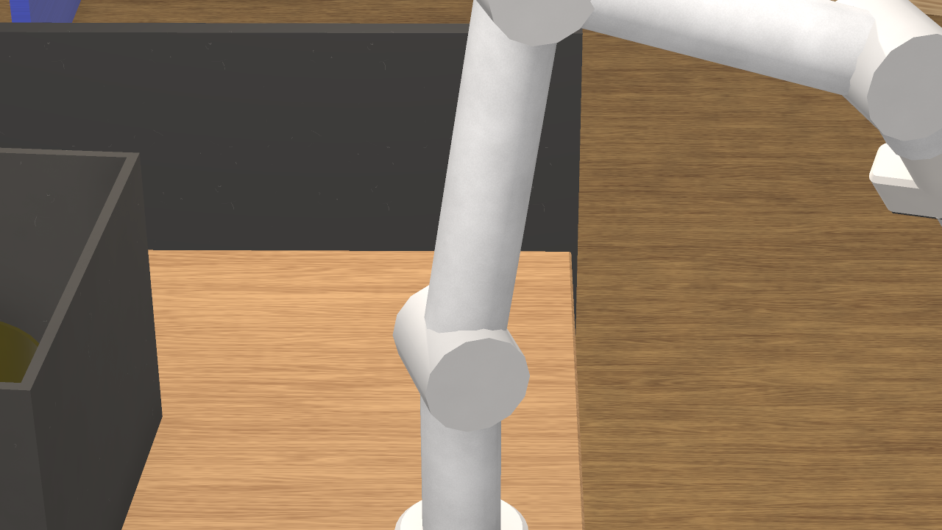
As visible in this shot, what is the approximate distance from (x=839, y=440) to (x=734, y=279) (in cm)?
46.5

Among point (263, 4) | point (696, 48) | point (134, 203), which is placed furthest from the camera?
point (263, 4)

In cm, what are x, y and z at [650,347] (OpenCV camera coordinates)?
(27.4, 12.5, 344.2)

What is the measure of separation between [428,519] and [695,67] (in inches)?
114.61

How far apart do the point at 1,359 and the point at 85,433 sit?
20.3 cm

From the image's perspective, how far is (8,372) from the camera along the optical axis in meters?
1.621

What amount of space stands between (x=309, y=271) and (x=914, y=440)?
62.31 inches

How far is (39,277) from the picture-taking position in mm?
1615

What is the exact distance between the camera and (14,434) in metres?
1.325

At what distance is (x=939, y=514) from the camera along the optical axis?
307.0 cm

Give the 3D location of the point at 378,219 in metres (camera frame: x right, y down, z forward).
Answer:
(-0.082, -0.040, 2.014)

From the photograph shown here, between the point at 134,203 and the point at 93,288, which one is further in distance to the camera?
the point at 134,203

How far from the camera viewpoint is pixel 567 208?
6.580ft

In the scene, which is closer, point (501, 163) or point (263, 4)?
point (501, 163)

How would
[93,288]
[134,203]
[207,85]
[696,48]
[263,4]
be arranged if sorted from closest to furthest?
[696,48] < [93,288] < [134,203] < [207,85] < [263,4]

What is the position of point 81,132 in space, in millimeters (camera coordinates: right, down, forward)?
(-341, -115, 1974)

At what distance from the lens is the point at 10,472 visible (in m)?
1.339

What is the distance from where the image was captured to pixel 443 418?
1406mm

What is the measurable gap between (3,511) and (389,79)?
2.290ft

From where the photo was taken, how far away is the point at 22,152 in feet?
5.143

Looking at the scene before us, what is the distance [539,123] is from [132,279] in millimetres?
360

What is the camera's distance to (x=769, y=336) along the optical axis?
346.6 centimetres

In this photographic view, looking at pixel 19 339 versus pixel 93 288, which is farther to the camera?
pixel 19 339
